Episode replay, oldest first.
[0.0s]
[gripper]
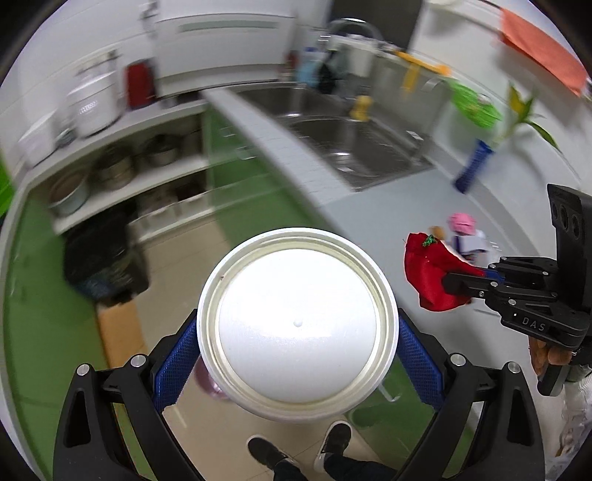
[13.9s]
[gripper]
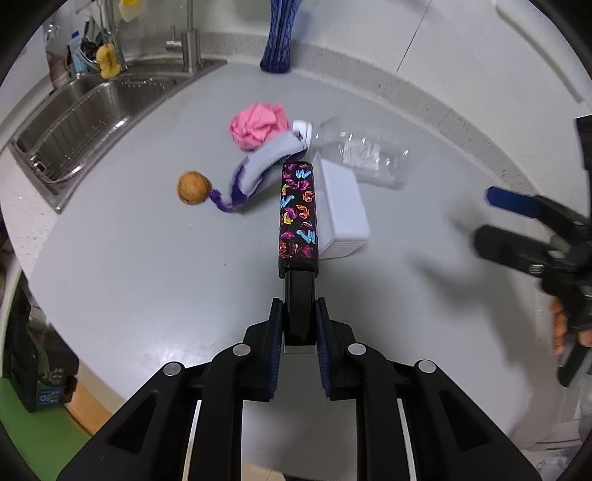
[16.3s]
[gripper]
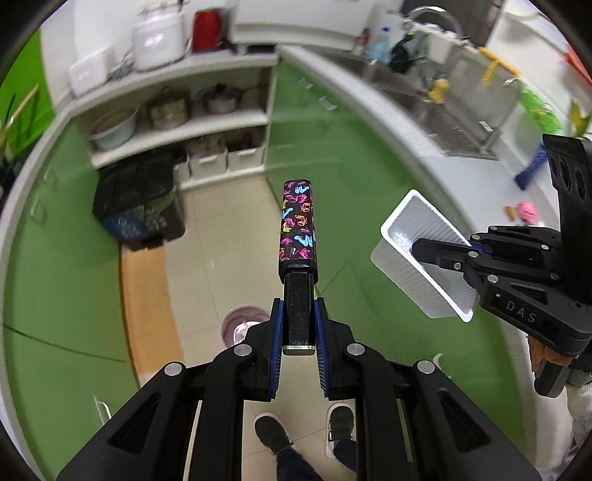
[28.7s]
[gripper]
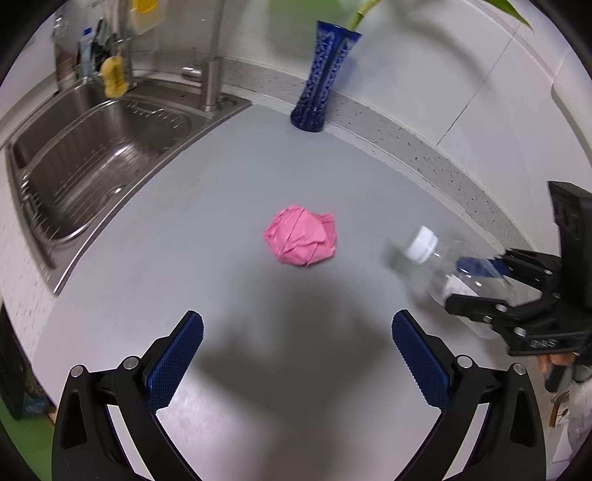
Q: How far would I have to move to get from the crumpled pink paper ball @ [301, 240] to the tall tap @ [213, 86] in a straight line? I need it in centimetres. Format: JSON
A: {"answer_cm": 29.4}
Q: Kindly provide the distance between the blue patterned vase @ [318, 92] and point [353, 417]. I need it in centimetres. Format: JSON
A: {"answer_cm": 38.6}
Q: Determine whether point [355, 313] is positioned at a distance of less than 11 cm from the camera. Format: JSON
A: {"answer": false}
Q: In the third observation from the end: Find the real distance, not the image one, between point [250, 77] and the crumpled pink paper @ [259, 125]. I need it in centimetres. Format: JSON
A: {"answer_cm": 20.6}
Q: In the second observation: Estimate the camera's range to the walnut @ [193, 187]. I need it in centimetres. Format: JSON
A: {"answer_cm": 18.2}
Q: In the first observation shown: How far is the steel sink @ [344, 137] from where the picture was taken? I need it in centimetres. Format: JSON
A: {"answer_cm": 72.1}
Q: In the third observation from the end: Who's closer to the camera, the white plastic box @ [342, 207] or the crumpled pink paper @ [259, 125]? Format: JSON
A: {"answer": "white plastic box"}
